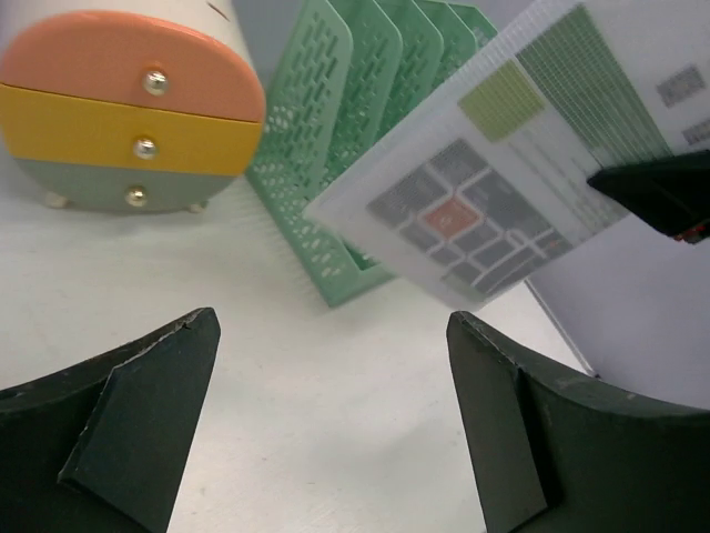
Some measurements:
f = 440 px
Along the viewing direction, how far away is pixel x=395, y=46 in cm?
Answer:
Approx. 48.3 cm.
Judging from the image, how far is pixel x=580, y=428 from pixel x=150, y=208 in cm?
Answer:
Approx. 52.8 cm.
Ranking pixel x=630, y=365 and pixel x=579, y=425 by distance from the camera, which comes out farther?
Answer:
Pixel x=630, y=365.
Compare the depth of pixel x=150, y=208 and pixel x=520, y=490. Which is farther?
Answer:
Pixel x=150, y=208.
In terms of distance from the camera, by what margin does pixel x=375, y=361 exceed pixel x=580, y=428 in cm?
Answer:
Approx. 51.5 cm.
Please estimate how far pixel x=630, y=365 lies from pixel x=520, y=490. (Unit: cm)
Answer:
Approx. 85.0 cm.
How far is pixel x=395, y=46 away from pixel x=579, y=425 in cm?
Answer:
Approx. 50.0 cm.
